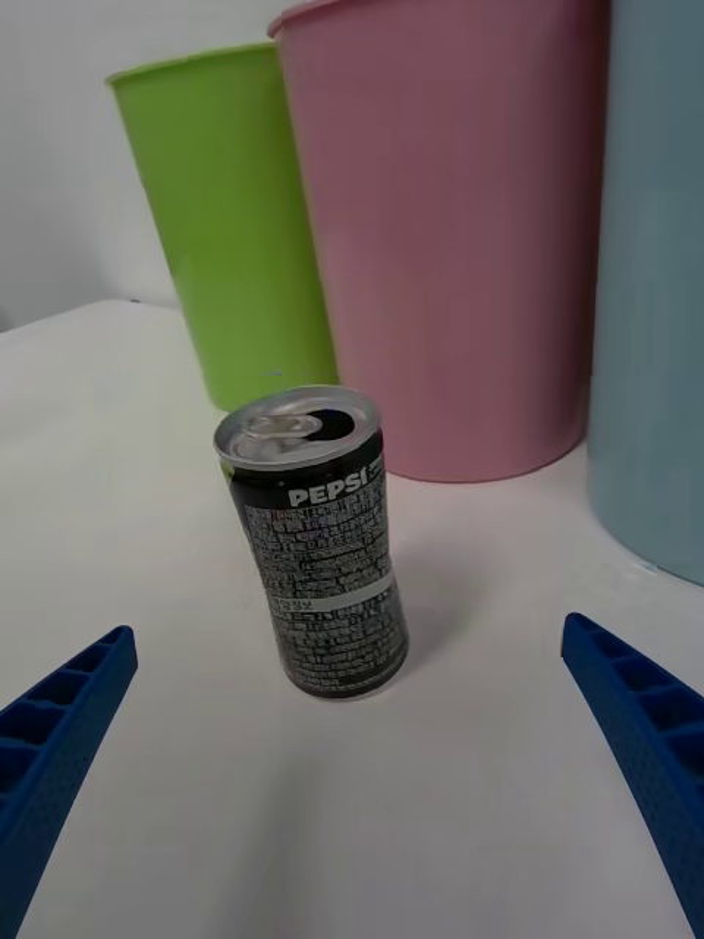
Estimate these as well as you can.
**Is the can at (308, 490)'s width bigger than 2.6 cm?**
yes

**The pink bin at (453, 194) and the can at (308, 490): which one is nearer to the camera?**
the can

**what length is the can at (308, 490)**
11.2 cm

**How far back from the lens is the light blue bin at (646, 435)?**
22.6 cm

